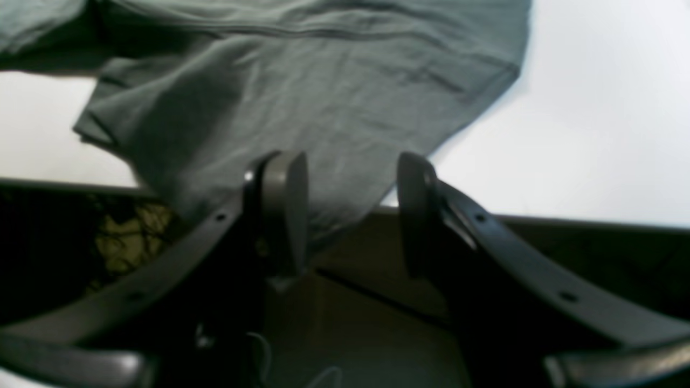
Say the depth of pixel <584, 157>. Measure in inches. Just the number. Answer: 6.6
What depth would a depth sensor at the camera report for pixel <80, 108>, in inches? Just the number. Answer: 5.9
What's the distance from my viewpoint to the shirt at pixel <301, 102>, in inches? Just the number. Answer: 5.8
